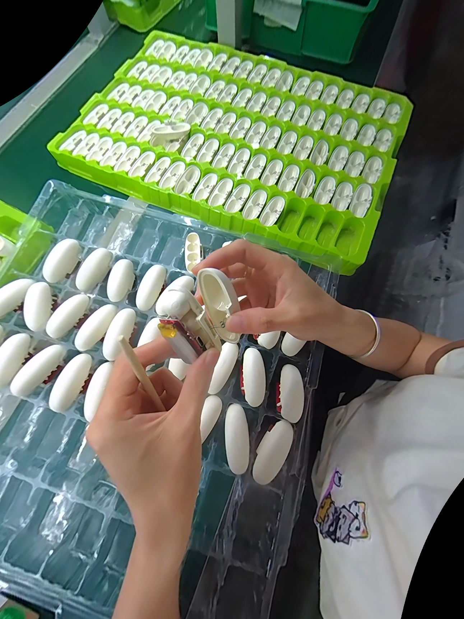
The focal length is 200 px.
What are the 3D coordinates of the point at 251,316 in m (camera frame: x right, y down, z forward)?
(0.013, 0.005, 0.134)

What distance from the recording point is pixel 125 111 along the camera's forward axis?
39.9 cm

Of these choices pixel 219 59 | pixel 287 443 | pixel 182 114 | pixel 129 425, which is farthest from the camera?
pixel 219 59

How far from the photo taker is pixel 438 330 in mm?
659

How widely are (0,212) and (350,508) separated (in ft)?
2.010

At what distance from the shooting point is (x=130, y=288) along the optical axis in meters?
0.292

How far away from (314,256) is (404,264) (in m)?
0.921

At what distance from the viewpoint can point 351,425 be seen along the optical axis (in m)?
0.270

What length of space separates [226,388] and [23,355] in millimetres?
269

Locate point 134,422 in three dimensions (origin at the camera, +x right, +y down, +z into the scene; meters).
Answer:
(-0.055, 0.064, 0.114)

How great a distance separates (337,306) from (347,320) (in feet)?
0.065

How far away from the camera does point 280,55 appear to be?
1.592 feet

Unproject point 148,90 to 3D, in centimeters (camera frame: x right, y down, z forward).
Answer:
(-17.2, -44.9, 41.6)

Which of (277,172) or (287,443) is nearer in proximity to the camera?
(287,443)

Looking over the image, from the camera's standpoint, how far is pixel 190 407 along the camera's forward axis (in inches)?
4.86

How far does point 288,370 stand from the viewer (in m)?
0.258

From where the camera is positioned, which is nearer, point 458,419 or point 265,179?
point 458,419

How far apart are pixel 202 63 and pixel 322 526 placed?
0.798 meters

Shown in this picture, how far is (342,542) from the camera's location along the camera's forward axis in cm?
16.9

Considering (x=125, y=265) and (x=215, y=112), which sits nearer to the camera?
(x=125, y=265)

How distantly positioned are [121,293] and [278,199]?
11.31 inches

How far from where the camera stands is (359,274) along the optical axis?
92.9cm

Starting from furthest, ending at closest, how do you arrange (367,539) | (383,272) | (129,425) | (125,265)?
(383,272)
(125,265)
(367,539)
(129,425)
